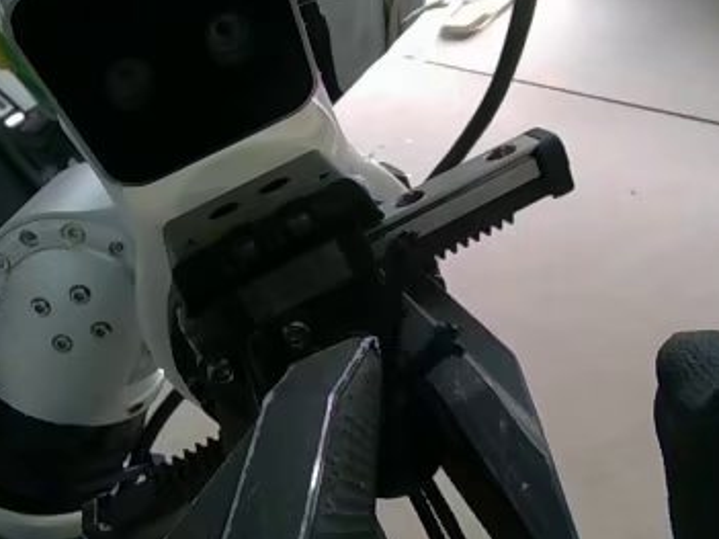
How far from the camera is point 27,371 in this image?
23.9 centimetres

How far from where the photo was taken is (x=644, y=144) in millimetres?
401

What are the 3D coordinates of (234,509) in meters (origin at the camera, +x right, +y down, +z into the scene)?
(-0.010, 0.020, 0.067)

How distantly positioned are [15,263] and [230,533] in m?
0.187

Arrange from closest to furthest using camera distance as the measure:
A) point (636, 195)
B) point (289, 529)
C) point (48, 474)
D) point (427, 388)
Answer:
point (289, 529), point (427, 388), point (48, 474), point (636, 195)

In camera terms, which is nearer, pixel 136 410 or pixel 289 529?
pixel 289 529

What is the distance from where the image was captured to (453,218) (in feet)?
0.498

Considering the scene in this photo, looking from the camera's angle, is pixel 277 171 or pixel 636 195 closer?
pixel 277 171

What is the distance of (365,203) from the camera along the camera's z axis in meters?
0.150

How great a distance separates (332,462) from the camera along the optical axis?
0.073m

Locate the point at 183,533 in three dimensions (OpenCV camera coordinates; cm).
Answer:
(-1.4, 2.2, 6.8)

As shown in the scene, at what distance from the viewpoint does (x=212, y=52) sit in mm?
140

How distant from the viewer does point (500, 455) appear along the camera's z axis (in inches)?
4.51

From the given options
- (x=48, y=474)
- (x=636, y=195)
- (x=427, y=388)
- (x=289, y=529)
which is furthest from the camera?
(x=636, y=195)

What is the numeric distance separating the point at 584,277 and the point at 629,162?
74 mm

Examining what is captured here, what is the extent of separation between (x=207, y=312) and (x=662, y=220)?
0.861ft

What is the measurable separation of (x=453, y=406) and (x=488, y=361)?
0.039 feet

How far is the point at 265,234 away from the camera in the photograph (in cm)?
14.9

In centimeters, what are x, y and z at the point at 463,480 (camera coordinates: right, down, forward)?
(1.7, 3.4, 12.7)

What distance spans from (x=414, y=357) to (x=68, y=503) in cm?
17.5

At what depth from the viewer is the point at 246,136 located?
0.156 meters

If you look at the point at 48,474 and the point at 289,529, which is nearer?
the point at 289,529
